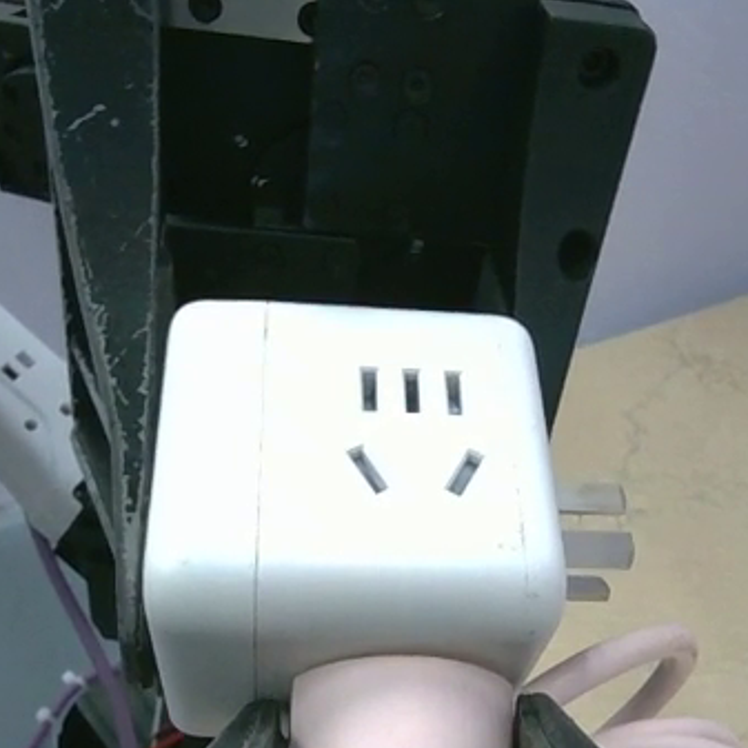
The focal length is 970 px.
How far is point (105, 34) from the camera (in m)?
0.161
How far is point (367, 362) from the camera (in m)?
0.141
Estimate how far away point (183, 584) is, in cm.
12.3
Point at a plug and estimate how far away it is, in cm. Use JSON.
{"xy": [354, 511], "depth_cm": 13.0}
